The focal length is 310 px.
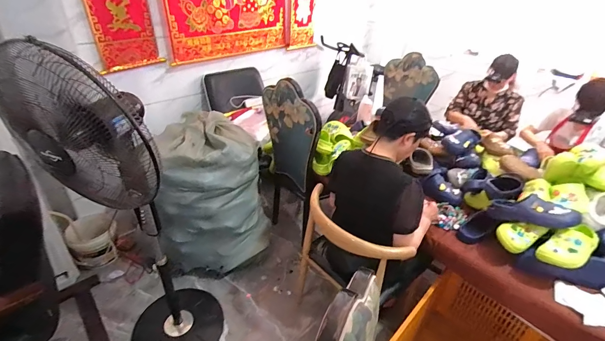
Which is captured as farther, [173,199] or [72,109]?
[173,199]

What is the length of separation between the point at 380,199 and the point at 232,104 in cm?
170.7

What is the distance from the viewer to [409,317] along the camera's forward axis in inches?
53.66

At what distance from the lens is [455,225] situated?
1.508 m

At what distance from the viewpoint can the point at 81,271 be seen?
192.7cm

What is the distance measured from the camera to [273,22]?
2.641m

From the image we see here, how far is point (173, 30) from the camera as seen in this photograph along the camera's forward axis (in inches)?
79.22

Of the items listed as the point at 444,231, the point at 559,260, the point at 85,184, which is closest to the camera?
the point at 85,184

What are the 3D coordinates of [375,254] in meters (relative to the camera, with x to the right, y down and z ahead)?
(0.287, 0.331, 1.227)

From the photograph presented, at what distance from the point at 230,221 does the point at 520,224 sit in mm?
1399

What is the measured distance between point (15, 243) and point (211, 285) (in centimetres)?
97.5

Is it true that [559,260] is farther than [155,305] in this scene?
No

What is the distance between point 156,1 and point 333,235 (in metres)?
1.744

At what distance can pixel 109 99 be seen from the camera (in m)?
0.787

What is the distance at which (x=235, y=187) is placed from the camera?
1670 millimetres

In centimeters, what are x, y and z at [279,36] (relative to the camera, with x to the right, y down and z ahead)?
(-20.1, -118.0, 274.8)

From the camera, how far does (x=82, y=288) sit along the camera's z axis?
1.795 meters

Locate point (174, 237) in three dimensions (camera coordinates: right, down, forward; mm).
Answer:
(-671, 349, 1638)

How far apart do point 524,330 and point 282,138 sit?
164.8cm

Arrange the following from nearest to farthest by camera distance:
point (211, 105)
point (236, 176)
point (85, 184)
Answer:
point (85, 184) < point (236, 176) < point (211, 105)

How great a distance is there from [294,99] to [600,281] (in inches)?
58.27

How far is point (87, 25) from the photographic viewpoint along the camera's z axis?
1.622 meters

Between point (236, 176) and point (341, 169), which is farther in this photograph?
point (236, 176)
